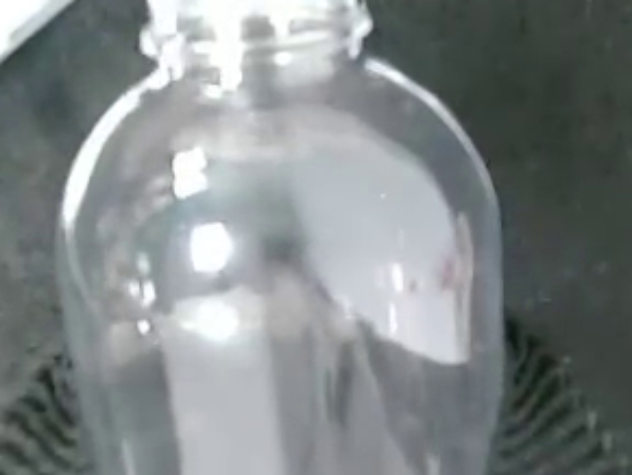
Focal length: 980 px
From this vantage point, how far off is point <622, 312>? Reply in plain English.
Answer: It's about 147 millimetres away.
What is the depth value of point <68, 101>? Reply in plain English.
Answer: Close to 137 millimetres.
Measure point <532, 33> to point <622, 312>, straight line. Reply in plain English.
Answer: Estimated: 45 millimetres.
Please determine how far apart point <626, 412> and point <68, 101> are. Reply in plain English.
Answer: About 95 millimetres.
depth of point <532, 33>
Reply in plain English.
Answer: Maybe 135 millimetres.
